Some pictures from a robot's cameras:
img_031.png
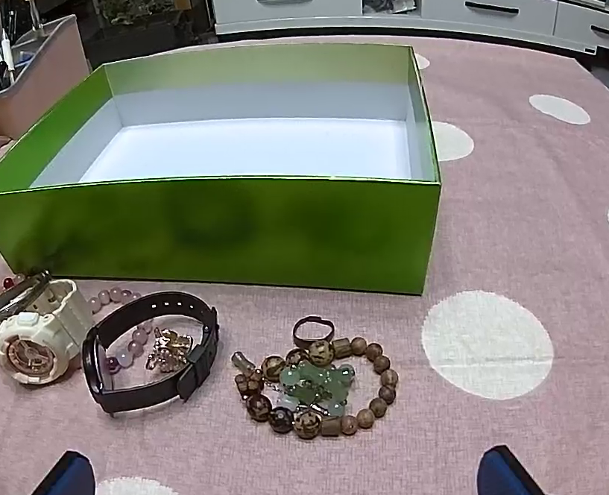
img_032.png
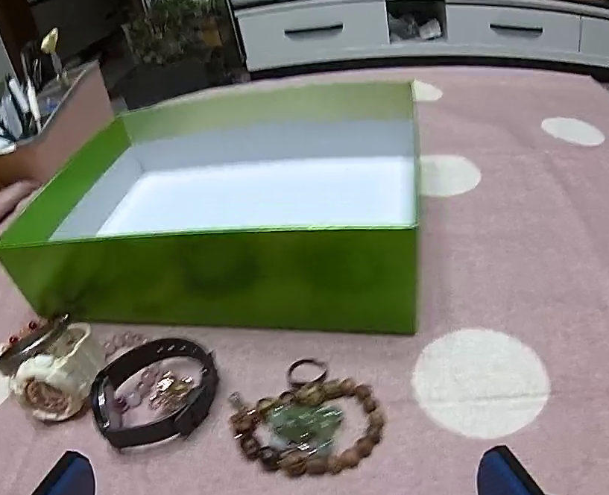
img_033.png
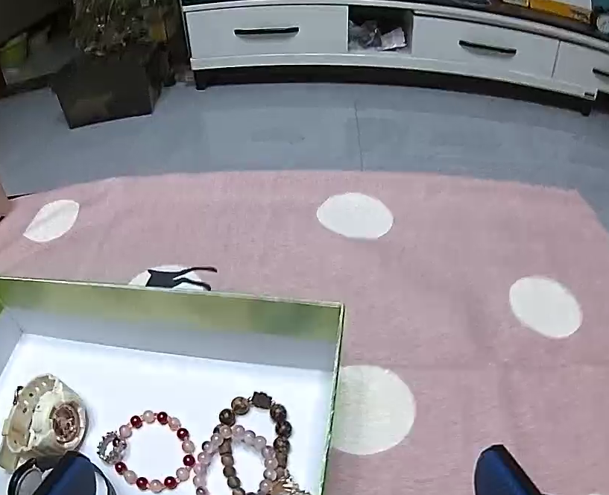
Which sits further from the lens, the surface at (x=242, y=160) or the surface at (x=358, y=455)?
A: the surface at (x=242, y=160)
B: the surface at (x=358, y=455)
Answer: A
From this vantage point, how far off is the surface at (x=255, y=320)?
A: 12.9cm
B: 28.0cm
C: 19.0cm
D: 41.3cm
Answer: B
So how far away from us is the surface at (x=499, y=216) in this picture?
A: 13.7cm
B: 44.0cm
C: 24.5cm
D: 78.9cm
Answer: B
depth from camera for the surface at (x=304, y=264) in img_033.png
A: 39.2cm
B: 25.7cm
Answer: A
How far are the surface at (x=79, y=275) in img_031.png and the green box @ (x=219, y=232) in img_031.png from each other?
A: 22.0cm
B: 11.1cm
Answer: B
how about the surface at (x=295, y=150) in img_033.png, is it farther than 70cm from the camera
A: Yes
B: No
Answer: A
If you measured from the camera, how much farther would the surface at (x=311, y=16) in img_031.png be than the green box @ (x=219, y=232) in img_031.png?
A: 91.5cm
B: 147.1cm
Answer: B
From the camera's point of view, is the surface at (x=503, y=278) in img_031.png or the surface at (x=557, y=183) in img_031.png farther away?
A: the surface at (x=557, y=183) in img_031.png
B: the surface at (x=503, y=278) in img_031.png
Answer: A
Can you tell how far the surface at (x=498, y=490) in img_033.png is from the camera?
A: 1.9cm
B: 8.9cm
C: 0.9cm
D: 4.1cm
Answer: B
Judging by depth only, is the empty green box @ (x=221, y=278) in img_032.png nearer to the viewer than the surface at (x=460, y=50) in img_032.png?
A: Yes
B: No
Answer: A
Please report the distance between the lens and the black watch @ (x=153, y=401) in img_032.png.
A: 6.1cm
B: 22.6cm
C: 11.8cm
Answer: B
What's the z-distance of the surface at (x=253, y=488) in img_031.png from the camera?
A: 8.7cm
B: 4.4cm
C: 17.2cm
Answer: C
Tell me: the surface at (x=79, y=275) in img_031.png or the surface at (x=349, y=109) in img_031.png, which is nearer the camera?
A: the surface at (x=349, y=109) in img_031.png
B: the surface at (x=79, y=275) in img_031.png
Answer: B
